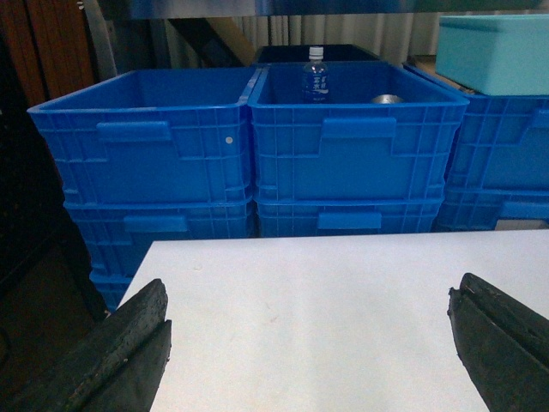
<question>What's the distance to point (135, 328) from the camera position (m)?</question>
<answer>Around 0.084 m.</answer>
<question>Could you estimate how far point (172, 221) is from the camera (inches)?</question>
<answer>It's 22.2 in away.</answer>
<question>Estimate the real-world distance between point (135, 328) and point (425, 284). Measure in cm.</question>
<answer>I get 45.9 cm.</answer>
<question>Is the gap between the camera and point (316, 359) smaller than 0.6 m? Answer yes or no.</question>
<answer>Yes.</answer>
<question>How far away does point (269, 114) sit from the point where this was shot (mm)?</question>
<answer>The camera is 494 mm from point (269, 114).</answer>
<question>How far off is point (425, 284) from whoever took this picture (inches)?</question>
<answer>I'd say 18.6 in.</answer>
